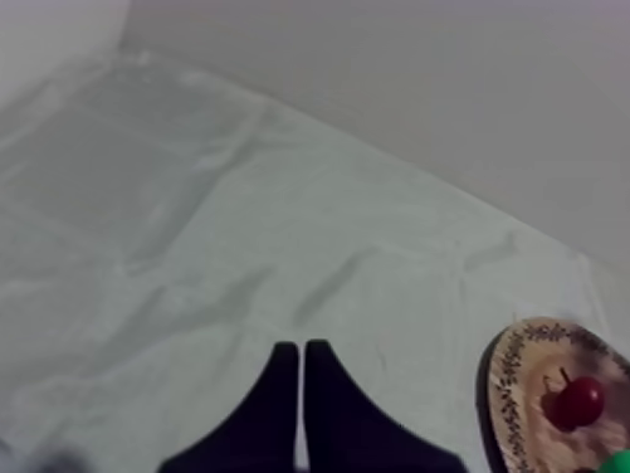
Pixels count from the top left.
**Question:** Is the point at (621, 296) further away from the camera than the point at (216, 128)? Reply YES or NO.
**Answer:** YES

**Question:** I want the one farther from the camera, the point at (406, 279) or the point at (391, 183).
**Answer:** point at (391, 183)

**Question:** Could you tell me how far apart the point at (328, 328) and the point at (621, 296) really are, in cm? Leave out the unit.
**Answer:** 55.2

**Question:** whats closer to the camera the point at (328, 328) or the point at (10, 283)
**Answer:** point at (10, 283)

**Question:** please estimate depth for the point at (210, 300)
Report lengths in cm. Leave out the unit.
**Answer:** 37.5

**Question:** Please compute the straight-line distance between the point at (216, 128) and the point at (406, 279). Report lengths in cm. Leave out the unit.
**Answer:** 28.6

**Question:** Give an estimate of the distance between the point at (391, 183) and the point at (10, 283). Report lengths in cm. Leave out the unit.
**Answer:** 46.0

